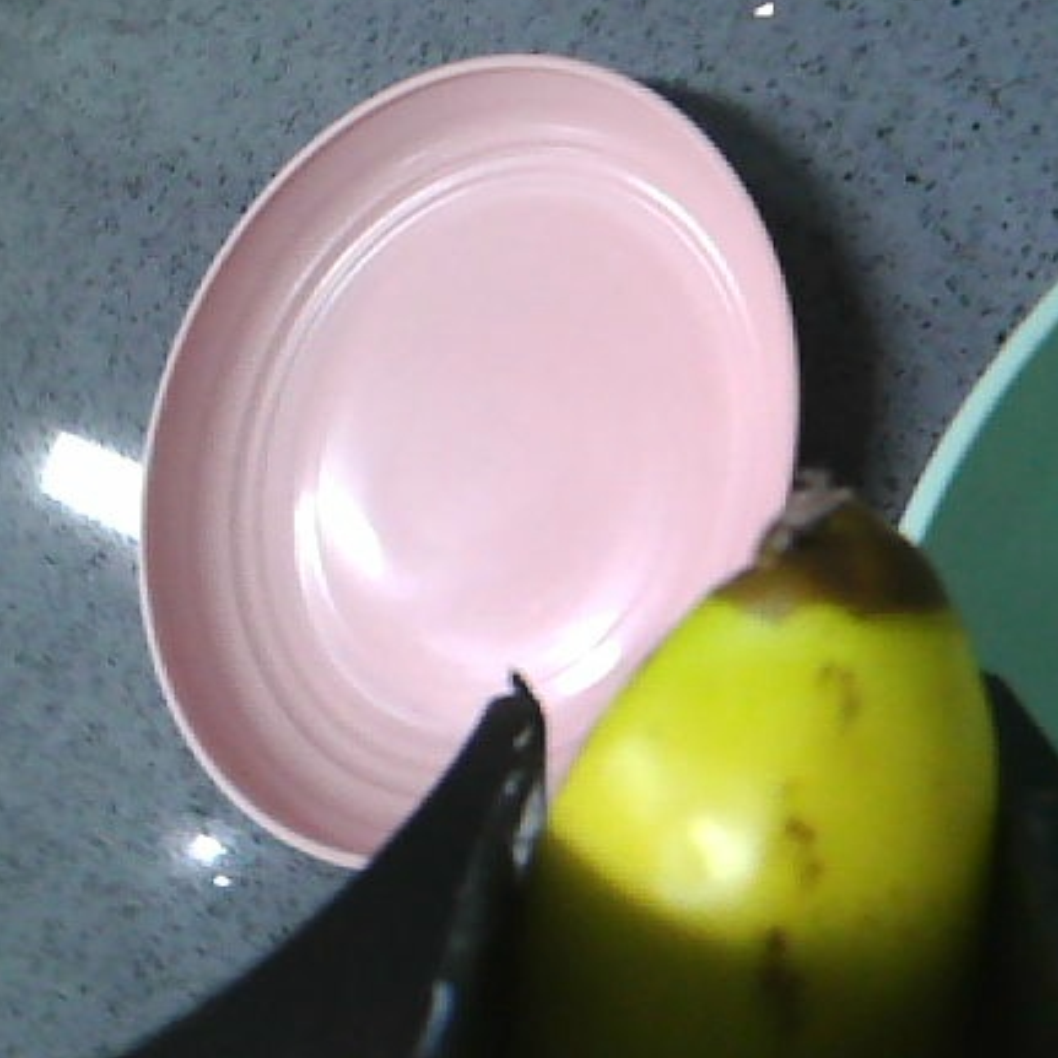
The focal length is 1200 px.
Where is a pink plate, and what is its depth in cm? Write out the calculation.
Position in the image: (477, 408)
Edge pixels: (189, 742), (707, 142)
Size in the image = sqrt((707 - 189)^2 + (742 - 142)^2) = 793 px
True size: about 19.2 cm
Distance from the camera = focal length * true size / size in the image = 1200 * 19.2 / 793 = 29.1 cm
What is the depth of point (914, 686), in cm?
8.5
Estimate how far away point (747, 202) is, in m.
0.259
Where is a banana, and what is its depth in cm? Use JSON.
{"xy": [767, 845], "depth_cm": 7.7}
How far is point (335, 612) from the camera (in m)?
0.315
